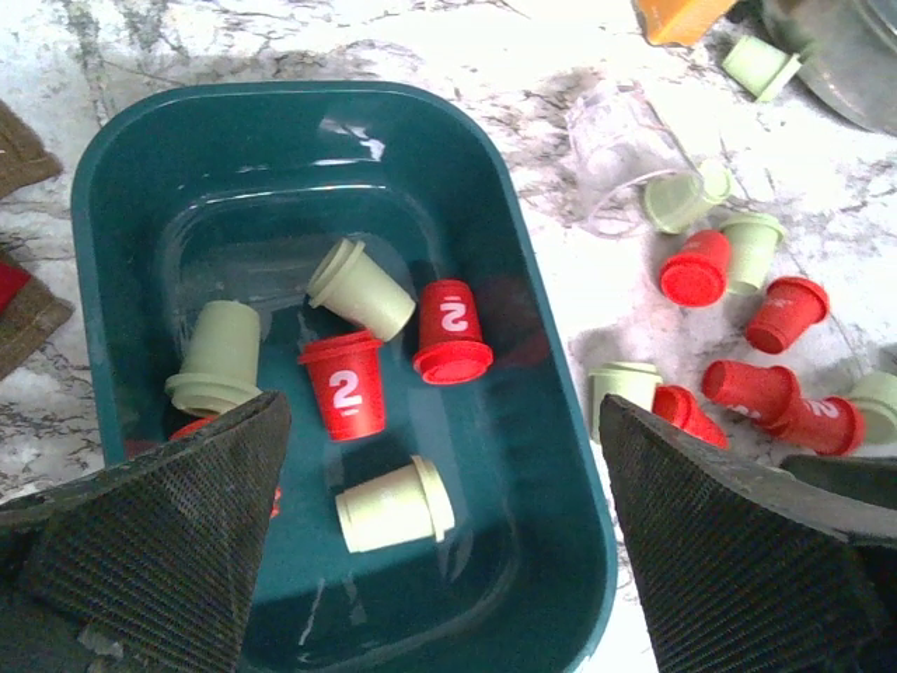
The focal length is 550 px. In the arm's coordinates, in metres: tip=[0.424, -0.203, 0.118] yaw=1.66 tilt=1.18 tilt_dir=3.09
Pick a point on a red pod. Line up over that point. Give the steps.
Red pod: pixel (341, 363)
Where the gripper would land: (368, 435)
Offset right in the image ~ -0.014 m
Offset up in the image ~ 0.027 m
Image right, in the arm's axes = (cos(yaw), sin(yaw)) = (cos(1.66), sin(1.66)) = (-0.089, 0.996)
Image up, in the arm's axes = (-sin(yaw), cos(yaw)) = (-0.996, -0.089)
Move = offset right * image right + offset up * image up = -0.014 * (-0.089, 0.996) + 0.027 * (-0.996, -0.089) = (-0.026, -0.016) m
New position = tip + move = (0.424, -0.203) + (-0.026, -0.016) = (0.398, -0.219) m
Length of the move = sqrt((-0.026)**2 + (-0.016)**2) = 0.031 m
Lined up to begin with (within 0.02 m)? 0.031 >= 0.02, so no
